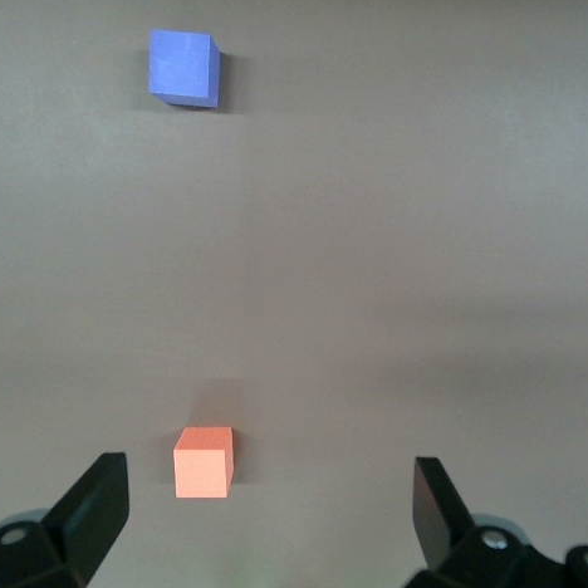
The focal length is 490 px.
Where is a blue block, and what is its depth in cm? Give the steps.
Pixel: (185, 59)
Opposite edges: (149, 67), (218, 70)
Size in pixels = √((218 − 149)² + (70 − 67)²) = 69 px
Actual size ≈ 6.9 cm
Distance = focal length × actual size / size in pixels = 490 × 6.9 / 69 = 49.0 cm
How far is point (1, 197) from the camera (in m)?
0.562
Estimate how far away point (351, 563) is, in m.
0.664
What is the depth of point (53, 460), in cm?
62.7
